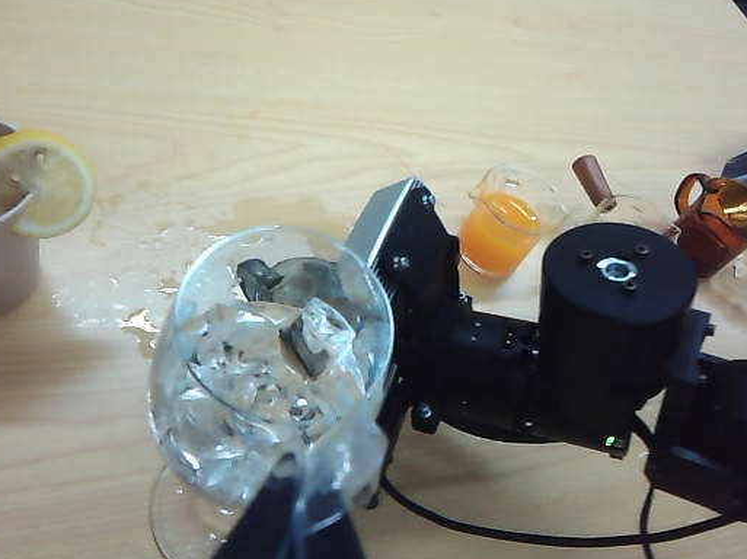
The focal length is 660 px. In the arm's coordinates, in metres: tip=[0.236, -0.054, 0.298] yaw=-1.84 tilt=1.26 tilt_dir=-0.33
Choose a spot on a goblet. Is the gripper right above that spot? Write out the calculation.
Goblet: pixel (274, 361)
Spot straight below the gripper: below the image
Gap right in the image ≈ -0.003 m
Gap up in the image ≈ 0.064 m
Image right, in the arm's axes = (cos(yaw), sin(yaw)) = (cos(-1.84), sin(-1.84)) = (-0.266, -0.964)
Image up, in the arm's axes = (-sin(yaw), cos(yaw)) = (0.964, -0.266)
Move = gap right × image right + gap up × image up = -0.003 × (-0.266, -0.964) + 0.064 × (0.964, -0.266) = (0.062, -0.014) m
Goal = tip + move = (0.236, -0.054) + (0.062, -0.014) = (0.298, -0.068) m
Length of the move = √(0.062² + (-0.014)²) = 0.064 m
Lined up (within 0.02 m)? 0.064 ≥ 0.02, so no
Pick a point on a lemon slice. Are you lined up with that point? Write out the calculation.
Lemon slice: pixel (35, 184)
Spot straight below the gripper: below the image
Gap right in the image ≈ -0.122 m
Gap up in the image ≈ 0.184 m
Image right, in the arm's axes = (cos(yaw), sin(yaw)) = (cos(-1.84), sin(-1.84)) = (-0.266, -0.964)
Image up, in the arm's axes = (-sin(yaw), cos(yaw)) = (0.964, -0.266)
Move = gap right × image right + gap up × image up = -0.122 × (-0.266, -0.964) + 0.184 × (0.964, -0.266) = (0.210, 0.069) m
Goal = tip + move = (0.236, -0.054) + (0.210, 0.069) = (0.446, 0.015) m
Length of the move = √(0.210² + 0.069²) = 0.221 m
Lined up (within 0.02 m)? 0.221 ≥ 0.02, so no
